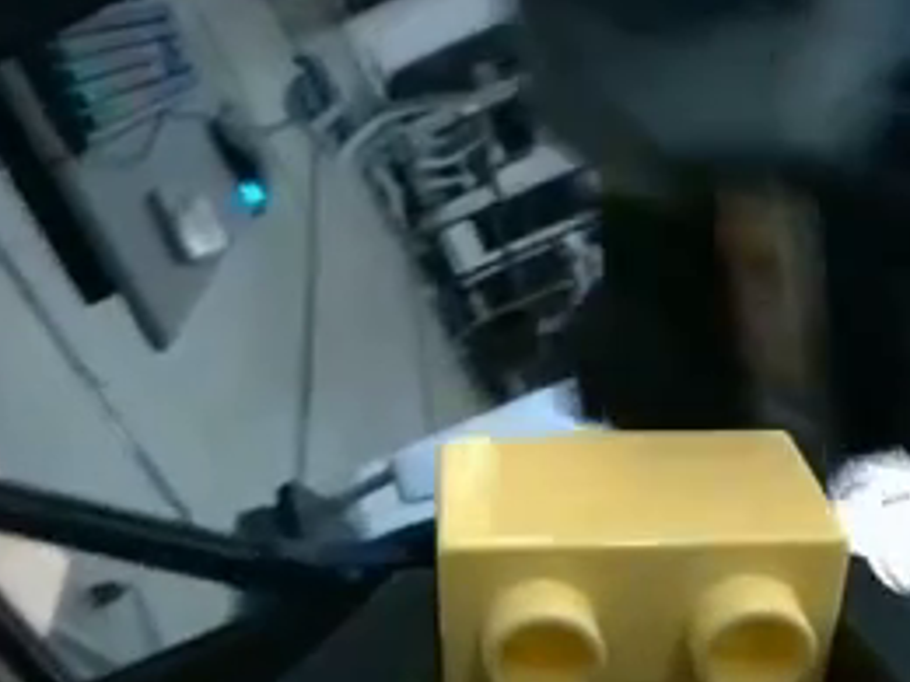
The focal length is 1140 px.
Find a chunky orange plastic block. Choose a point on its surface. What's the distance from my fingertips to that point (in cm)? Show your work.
Where the fingertips would meet: at (605, 611), depth ≈ 11.0 cm
Chunky orange plastic block: at (642, 547), depth ≈ 8.4 cm
Ahead = object depth - fingertip depth = 8.4 - 11.0 = -2.6 cm
Right of the fingertips ≈ 0.0 cm
Down from the fingertips ≈ -0.9 cm
Total distance = √(ahead² + right² + down²) = √((-2.6)² + 0.0² + (-0.9)²) = 2.8 cm
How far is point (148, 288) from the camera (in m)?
0.985
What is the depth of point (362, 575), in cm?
61.8
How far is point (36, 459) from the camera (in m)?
2.357
